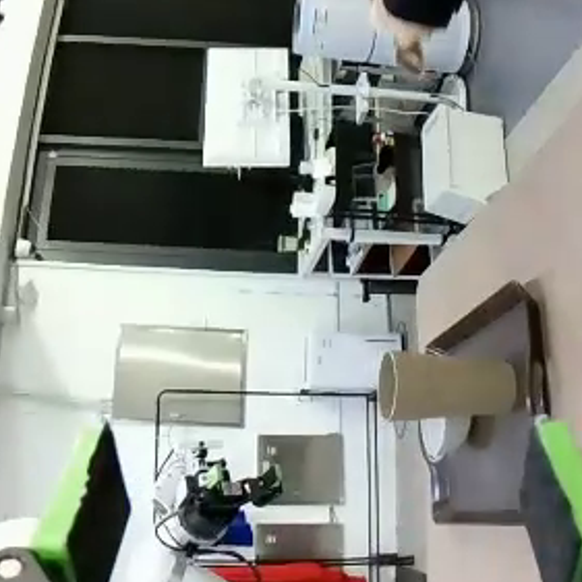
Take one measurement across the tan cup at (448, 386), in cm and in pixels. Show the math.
Physical size ~ 6.9 cm
Opposite edges: (448, 357), (448, 415)
Apparent size = 415 - 357 = 58 px
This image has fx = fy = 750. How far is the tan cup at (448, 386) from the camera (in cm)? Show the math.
Depth = focal length * physical size / apparent size = 750 * 6.9 / 58 = 89.2 cm
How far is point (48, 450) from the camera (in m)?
3.92
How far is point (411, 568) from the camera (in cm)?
398.6
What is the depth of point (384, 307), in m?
4.68
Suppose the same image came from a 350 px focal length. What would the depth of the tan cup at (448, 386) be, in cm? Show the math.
Depth = focal length * physical size / apparent size = 350 * 6.9 / 58 = 41.6 cm
